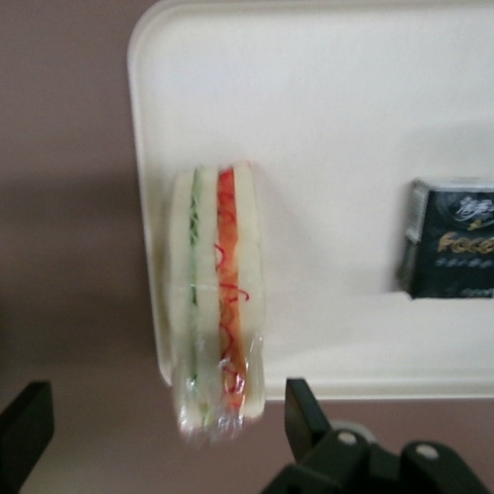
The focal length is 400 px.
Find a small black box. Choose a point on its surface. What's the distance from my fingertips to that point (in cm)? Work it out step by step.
Where the fingertips would meet: pixel (191, 380), depth ~ 16.3 cm
Small black box: pixel (460, 252), depth ~ 24.1 cm
Ahead = object depth - fingertip depth = 24.1 - 16.3 = 7.8 cm
Right of the fingertips ~ 15.8 cm
Down from the fingertips ~ -5.2 cm
Total distance = sqrt(ahead**2 + right**2 + down**2) = sqrt(7.8**2 + 15.8**2 + (-5.2)**2) = 18.4 cm
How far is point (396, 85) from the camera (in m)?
0.23
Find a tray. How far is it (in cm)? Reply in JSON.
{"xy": [352, 113], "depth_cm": 23.9}
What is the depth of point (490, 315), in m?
0.29
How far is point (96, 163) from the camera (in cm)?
25.5
